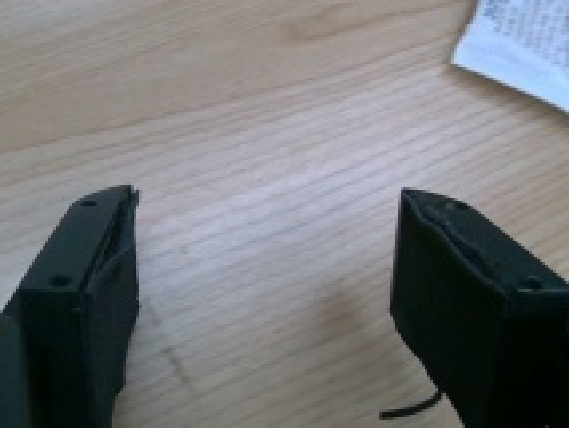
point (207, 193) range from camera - 12.3 centimeters
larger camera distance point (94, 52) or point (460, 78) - Point (460, 78)
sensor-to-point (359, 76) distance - 14.3 centimeters
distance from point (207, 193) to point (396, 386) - 5.4 centimeters
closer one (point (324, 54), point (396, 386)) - Point (396, 386)
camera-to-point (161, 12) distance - 13.6 centimeters
